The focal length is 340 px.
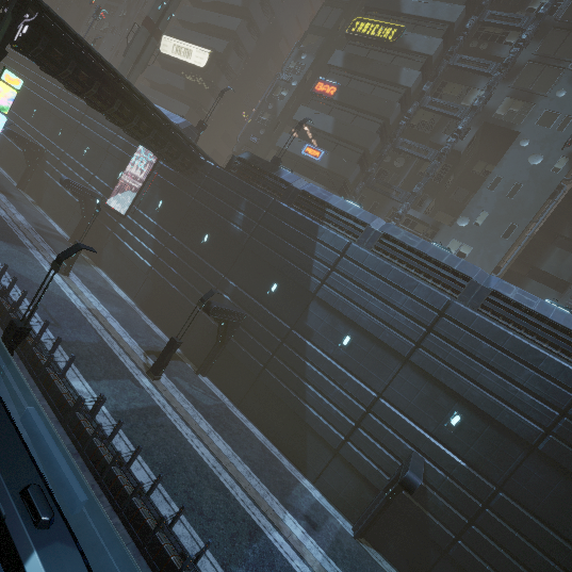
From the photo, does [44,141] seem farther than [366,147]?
Yes

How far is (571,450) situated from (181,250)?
23.5 meters

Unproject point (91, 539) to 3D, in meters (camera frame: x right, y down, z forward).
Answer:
(-5.14, 6.68, 8.33)

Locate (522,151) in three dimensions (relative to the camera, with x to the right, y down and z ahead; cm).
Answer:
(1877, -1063, 2916)

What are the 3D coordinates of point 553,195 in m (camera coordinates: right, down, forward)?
(20.97, -7.05, 28.78)

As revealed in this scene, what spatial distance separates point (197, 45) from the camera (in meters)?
45.0

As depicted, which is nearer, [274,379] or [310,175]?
[274,379]

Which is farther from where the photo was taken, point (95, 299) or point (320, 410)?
point (95, 299)

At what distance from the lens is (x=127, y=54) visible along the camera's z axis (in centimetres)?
3638

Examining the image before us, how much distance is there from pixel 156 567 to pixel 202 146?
49.1 m

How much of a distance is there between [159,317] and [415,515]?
19.3 metres

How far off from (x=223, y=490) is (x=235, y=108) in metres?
49.8

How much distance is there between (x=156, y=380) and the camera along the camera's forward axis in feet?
56.6

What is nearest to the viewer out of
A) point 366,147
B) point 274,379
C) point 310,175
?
point 274,379

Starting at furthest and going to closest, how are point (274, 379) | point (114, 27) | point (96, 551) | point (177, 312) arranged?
point (114, 27), point (177, 312), point (274, 379), point (96, 551)

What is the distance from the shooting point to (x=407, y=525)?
52.0 feet

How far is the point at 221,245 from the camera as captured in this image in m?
23.4

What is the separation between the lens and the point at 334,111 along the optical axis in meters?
33.6

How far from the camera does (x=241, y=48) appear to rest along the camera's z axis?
4575cm

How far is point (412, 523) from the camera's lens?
1579cm

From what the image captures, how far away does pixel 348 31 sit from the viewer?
1342 inches

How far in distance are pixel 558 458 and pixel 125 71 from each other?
155 ft

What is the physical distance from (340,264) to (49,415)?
597 inches
